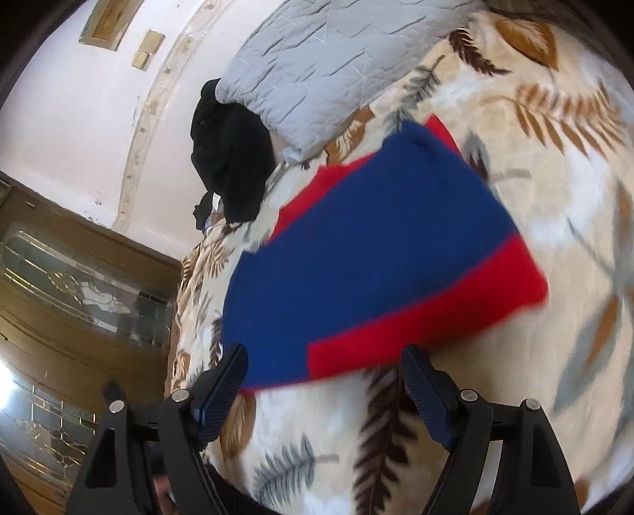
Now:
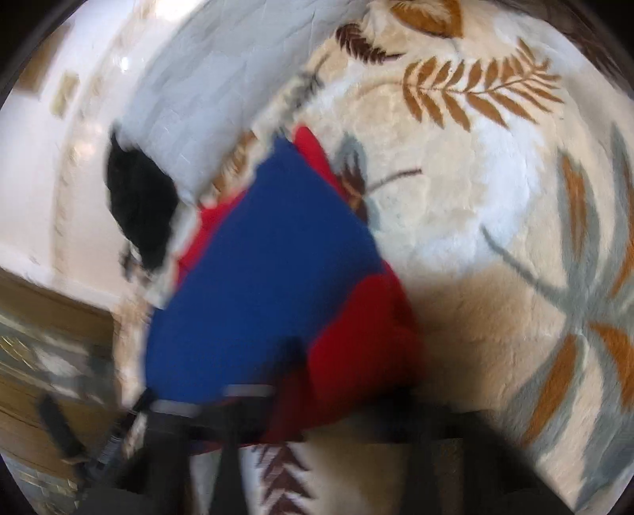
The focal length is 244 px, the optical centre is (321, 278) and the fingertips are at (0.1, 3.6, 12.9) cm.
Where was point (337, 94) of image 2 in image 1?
[461, 96]
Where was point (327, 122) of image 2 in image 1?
[453, 118]
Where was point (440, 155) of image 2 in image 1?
[543, 166]
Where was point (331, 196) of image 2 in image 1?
[471, 177]
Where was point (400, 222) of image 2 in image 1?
[516, 207]
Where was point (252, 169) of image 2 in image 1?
[373, 142]
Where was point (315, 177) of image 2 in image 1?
[454, 159]
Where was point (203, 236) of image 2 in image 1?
[315, 192]
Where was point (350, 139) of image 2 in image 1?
[474, 137]
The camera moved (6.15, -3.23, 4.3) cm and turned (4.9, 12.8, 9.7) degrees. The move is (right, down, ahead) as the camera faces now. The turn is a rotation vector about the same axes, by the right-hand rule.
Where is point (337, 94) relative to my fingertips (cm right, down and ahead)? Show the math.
Same point in image 1: (461, 96)
Lens distortion: too large to triangulate
Estimated depth ≈ 18.9 cm
Right of the camera ≈ 1.6 cm
Down from the camera ≈ -18.2 cm
Offset = (right, down, depth) - fingertips = (1.6, -18.2, 18.9) - (0.1, 3.6, 12.9) = (1.5, -21.8, 6.0) cm
Between the fingers? no
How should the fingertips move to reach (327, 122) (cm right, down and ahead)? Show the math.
Same point in image 1: (453, 118)
Lens distortion: too large to triangulate
Estimated depth ≈ 19.9 cm
Right of the camera ≈ 0.6 cm
Down from the camera ≈ -14.9 cm
Offset = (right, down, depth) - fingertips = (0.6, -14.9, 19.9) - (0.1, 3.6, 12.9) = (0.5, -18.5, 7.0) cm
Between the fingers? no
